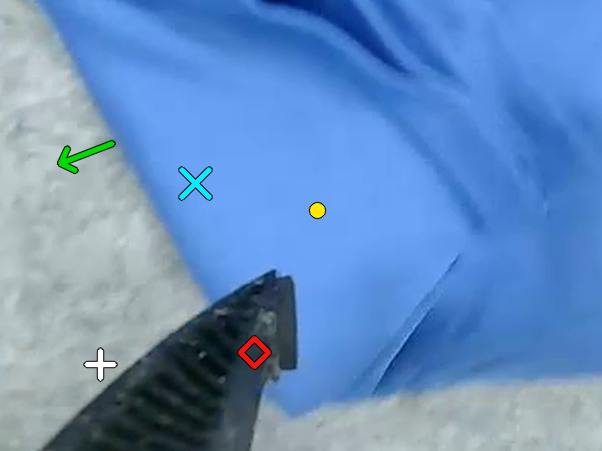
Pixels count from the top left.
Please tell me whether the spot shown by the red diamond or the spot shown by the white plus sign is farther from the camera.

spot shown by the white plus sign

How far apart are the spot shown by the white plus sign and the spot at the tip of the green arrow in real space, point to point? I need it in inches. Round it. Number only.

3

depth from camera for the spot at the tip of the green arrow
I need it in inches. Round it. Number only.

7

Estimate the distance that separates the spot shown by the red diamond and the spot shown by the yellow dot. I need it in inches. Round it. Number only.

3

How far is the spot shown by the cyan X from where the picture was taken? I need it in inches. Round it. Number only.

7

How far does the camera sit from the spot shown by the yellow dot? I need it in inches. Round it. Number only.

7

